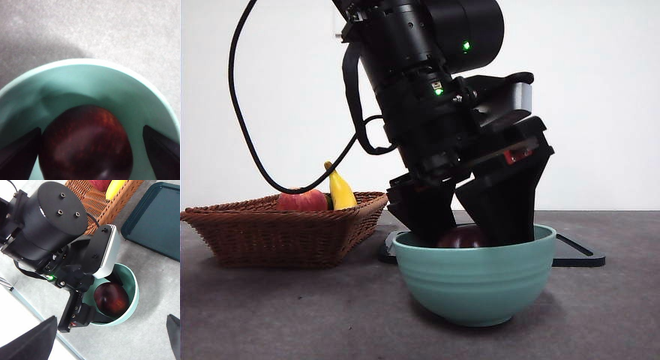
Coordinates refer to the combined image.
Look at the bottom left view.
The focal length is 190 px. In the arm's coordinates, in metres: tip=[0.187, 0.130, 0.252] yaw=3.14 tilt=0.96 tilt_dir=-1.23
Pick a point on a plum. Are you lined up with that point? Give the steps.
Plum: at (111, 299)
Going straight down, the gripper lands at: (173, 358)
Error right in the image ≈ -0.075 m
Error up in the image ≈ 0.084 m
Image right, in the arm's axes = (cos(yaw), sin(yaw)) = (cos(3.14), sin(3.14)) = (-1.000, 0.002)
Image up, in the arm's axes = (-sin(yaw), cos(yaw)) = (-0.002, -1.000)
Move = error right × image right + error up × image up = -0.075 × (-1.000, 0.002) + 0.084 × (-0.002, -1.000) = (0.075, -0.084) m
Goal = tip + move = (0.187, 0.130) + (0.075, -0.084) = (0.262, 0.046) m
Length of the move = √(0.075² + (-0.084)²) = 0.113 m
Lined up (within 0.02 m)? 0.113 ≥ 0.02, so no
